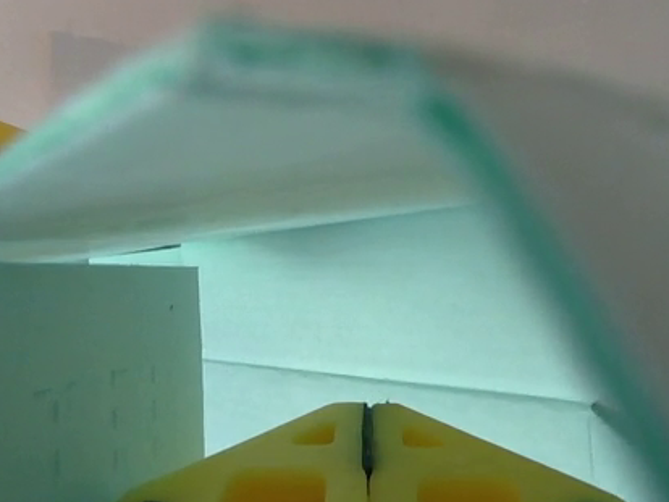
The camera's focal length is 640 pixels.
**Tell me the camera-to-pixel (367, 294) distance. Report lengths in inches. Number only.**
6.2

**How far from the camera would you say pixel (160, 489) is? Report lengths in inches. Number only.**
2.7

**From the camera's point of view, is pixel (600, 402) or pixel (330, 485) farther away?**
pixel (600, 402)

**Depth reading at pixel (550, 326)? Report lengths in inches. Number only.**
4.7

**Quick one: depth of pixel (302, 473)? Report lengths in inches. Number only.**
2.8

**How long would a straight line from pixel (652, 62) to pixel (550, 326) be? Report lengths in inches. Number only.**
2.0

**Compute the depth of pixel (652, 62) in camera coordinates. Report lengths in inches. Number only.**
4.0

